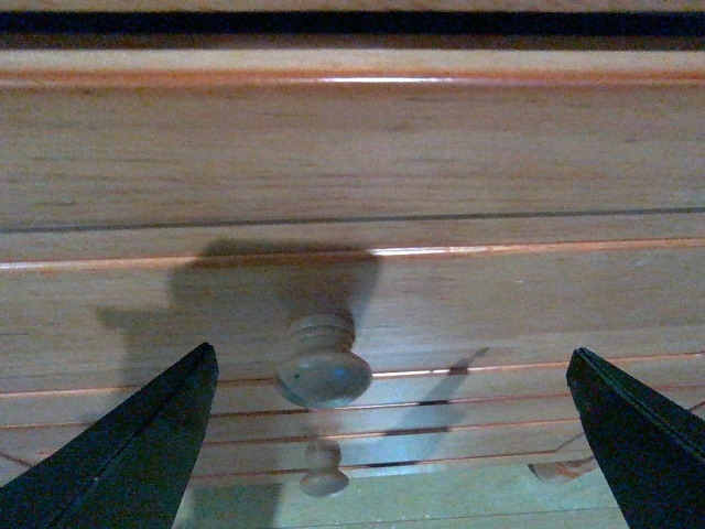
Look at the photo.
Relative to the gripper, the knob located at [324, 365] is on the left.
